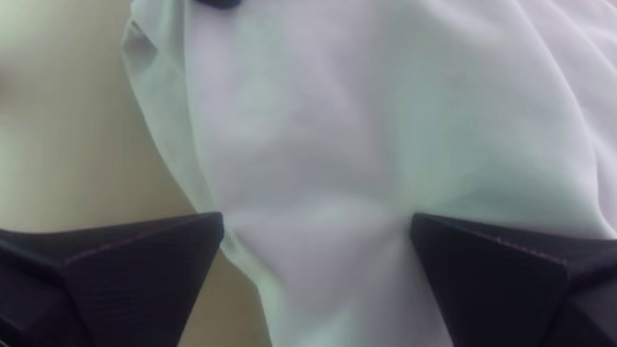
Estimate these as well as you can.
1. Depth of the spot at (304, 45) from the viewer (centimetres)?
10
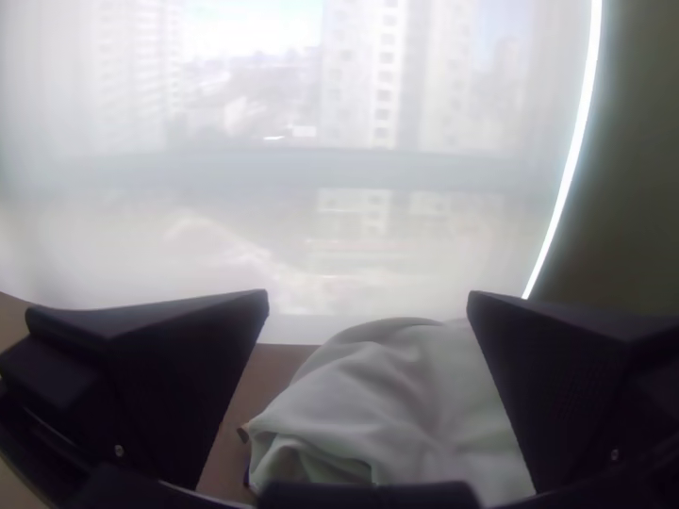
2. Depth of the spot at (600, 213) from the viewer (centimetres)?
45
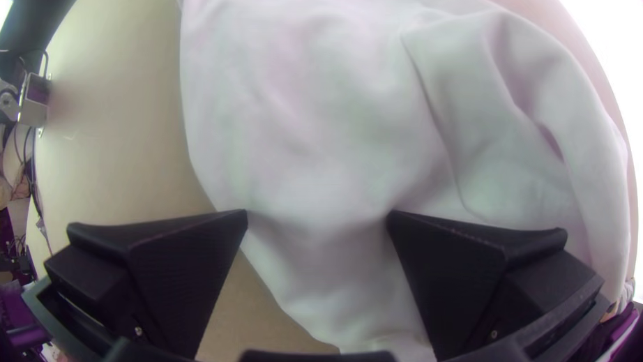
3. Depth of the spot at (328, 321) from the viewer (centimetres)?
10
